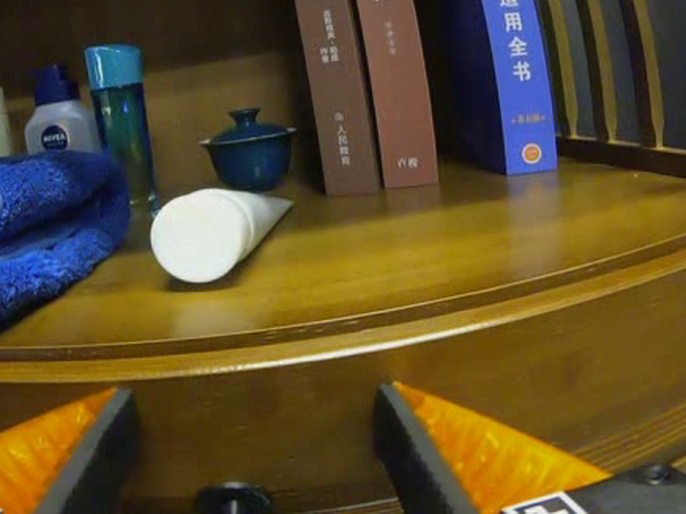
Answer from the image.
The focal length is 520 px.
1. From where the camera stands, is point (x=546, y=492) or the countertop at (x=500, y=242) closer?
point (x=546, y=492)
2. I need to know which of point (x=470, y=19) and the white tube at (x=212, y=229) is farther from the camera.
point (x=470, y=19)
3. What's the depth of point (x=283, y=303) in this frame?
17.2 centimetres
4. the depth at point (x=171, y=325)?
16.1 centimetres
5. Which one is more in the foreground, point (x=156, y=242) or point (x=245, y=435)?
point (x=245, y=435)
6. What depth does the camera see point (x=508, y=281) at?
16.5 centimetres
7. Work out how far the countertop at (x=500, y=242) is from the white tube at (x=212, y=229).
11.5 centimetres
